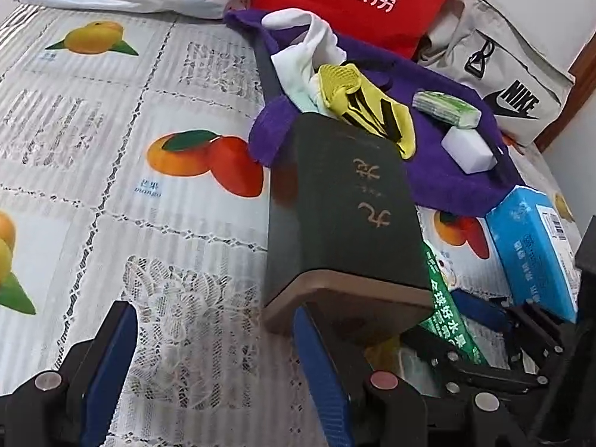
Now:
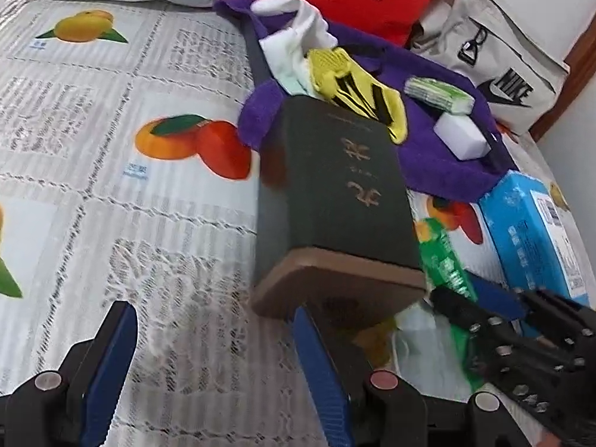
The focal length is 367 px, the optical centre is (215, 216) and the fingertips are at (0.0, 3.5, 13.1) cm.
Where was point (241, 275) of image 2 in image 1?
[252, 293]
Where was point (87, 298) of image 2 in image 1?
[101, 316]
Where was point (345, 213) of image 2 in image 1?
[355, 232]
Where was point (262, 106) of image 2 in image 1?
[273, 122]
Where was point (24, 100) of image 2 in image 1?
[35, 113]
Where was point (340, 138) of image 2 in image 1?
[352, 158]
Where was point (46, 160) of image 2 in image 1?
[57, 175]
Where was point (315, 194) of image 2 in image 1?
[325, 212]
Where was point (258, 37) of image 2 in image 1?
[269, 51]
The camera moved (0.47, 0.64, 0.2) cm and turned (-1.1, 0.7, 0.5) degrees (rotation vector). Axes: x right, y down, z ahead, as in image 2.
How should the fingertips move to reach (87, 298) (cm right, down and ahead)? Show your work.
Same point in image 1: (101, 316)
Lens distortion: small
Corrected for the turn = (101, 316) rotated by (1.1, -0.7, -0.5) degrees = (98, 310)
Shift in y = 310 - 298 = 12 px
Pixels from centre = 310 - 216 = 94 px
Depth = (focal length · move down - pixels from centre · move ahead) / shift = (367 · 0.64 - 94 · 0.2) / 12 = (234.88 - 18.8) / 12 = 216.08 / 12 = 18.0 cm
Right of the camera ≈ -6.7 cm
Down from the camera ≈ 4.3 cm
From the fingertips = (right, down, depth) - fingertips = (-6.7, 4.3, 18.0) - (0.0, 3.5, 13.1) = (-6.7, 0.8, 4.9) cm
If I closed now, would that point be between the fingertips? no
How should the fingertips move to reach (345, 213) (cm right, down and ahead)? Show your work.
Same point in image 1: (355, 232)
Lens distortion: too large to triangulate
Depth ≈ 16.8 cm
Right of the camera ≈ 6.2 cm
Down from the camera ≈ -0.2 cm
From the fingertips = (right, down, depth) - fingertips = (6.2, -0.2, 16.8) - (0.0, 3.5, 13.1) = (6.2, -3.7, 3.7) cm
If I closed now, would that point be between the fingertips? no
